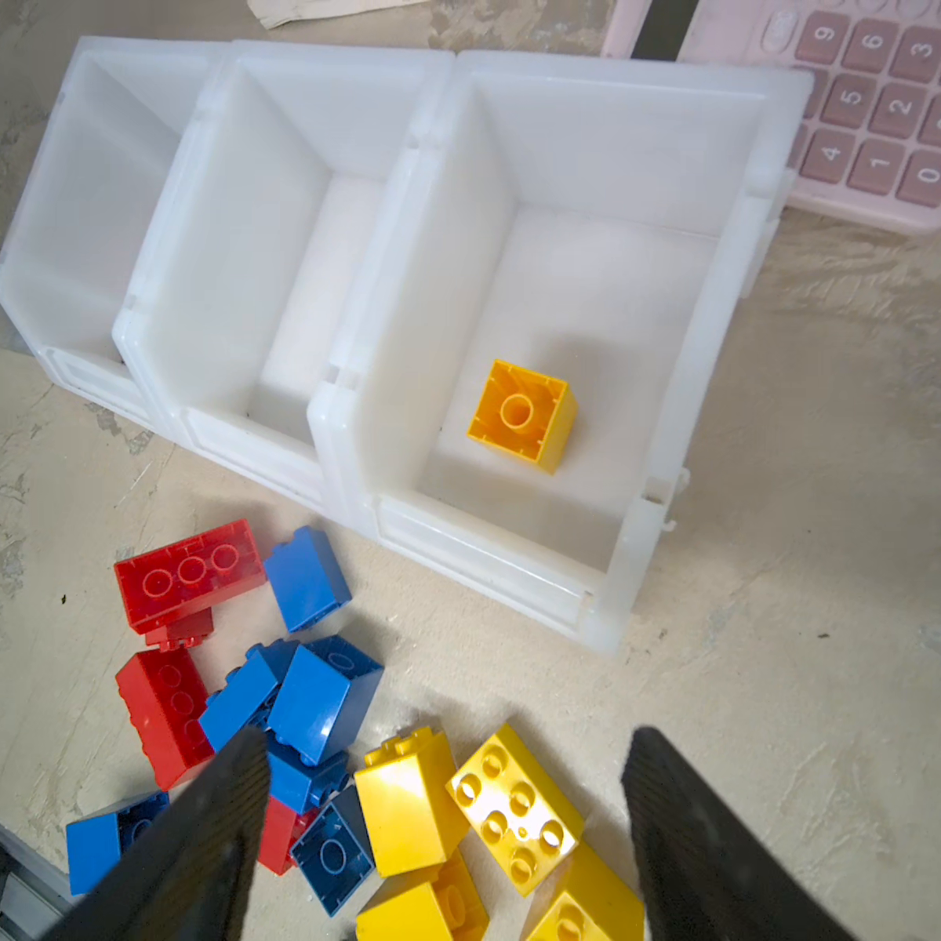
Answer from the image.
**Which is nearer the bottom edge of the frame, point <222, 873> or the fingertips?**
Point <222, 873> is nearer the bottom of the frame than the fingertips.

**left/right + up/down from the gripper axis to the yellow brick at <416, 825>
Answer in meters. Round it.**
The in-plane displacement from the gripper axis to the yellow brick at <416, 825> amounts to 0.01 meters left and 0.13 meters down.

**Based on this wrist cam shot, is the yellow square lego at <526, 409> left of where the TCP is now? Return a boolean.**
false

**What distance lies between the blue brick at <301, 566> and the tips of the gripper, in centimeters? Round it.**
The fingertips are 19 centimeters from the blue brick at <301, 566>.

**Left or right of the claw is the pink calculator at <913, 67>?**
My answer: right.

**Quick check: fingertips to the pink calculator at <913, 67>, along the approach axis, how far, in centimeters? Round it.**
Looks like 18 centimeters.

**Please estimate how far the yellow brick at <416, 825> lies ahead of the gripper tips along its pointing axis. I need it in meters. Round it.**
It's 0.07 meters.

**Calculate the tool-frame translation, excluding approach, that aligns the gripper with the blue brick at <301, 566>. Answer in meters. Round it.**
To center the blue brick at <301, 566> on the tool axis, the gripper moves 0.07 meters left and 0.08 meters down.

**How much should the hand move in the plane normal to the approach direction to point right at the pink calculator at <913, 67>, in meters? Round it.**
The alignment correction needed for the pink calculator at <913, 67> in the gripper's frame is 0.18 meters right and 0.12 meters up.

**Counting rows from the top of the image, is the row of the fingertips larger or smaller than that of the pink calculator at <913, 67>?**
The row number is larger for the fingertips.

